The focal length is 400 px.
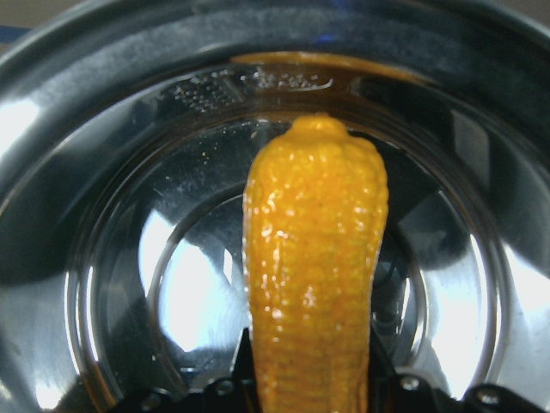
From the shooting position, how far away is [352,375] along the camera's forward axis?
115mm

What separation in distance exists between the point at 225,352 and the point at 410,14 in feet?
0.542

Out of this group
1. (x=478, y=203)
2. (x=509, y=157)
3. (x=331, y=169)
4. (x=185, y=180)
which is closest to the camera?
(x=331, y=169)

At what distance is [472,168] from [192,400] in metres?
0.125

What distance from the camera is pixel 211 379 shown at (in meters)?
0.192

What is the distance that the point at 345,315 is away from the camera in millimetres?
116

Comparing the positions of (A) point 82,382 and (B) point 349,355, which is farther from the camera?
(A) point 82,382

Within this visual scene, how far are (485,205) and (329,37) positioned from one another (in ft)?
0.295

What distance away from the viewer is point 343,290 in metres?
0.115

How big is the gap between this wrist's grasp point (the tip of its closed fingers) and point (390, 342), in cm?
5.1

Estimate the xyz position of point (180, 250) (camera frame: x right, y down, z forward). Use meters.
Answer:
(-0.048, 0.023, 0.193)

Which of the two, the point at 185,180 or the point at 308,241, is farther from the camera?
the point at 185,180

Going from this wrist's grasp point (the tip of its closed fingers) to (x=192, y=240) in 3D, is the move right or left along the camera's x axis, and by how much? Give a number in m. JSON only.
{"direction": "left", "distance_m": 0.053}

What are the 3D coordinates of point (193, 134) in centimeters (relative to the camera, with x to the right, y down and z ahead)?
(-3.8, -3.0, 17.5)

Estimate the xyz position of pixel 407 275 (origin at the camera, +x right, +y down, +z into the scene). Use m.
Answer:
(0.060, 0.034, 0.187)

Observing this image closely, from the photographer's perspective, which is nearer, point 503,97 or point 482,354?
point 503,97

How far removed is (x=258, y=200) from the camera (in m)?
0.114

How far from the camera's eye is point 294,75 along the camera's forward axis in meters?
0.144

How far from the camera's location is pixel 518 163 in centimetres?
13.0

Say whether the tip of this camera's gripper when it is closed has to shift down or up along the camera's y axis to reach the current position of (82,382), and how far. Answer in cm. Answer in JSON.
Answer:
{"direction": "down", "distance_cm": 2.5}

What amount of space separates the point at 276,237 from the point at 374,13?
6.6 centimetres

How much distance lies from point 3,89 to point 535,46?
0.139 metres

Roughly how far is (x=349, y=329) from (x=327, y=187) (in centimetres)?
4.3

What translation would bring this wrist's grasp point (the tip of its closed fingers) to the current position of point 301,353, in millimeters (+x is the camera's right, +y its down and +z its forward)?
(-5, -17, -44)

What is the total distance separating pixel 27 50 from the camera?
9.8 cm

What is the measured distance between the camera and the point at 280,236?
11.2 cm

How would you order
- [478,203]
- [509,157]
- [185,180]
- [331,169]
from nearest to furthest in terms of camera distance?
1. [331,169]
2. [509,157]
3. [478,203]
4. [185,180]
